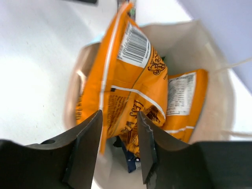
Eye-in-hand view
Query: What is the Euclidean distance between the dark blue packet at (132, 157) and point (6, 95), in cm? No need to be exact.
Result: ~40 cm
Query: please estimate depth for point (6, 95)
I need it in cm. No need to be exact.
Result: ~42 cm
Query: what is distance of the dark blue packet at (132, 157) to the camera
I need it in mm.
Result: ~244 mm
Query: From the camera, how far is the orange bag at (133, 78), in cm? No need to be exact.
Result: ~18 cm
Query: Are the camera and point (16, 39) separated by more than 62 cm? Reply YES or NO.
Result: NO
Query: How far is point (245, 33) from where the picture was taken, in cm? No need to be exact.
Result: ~37 cm
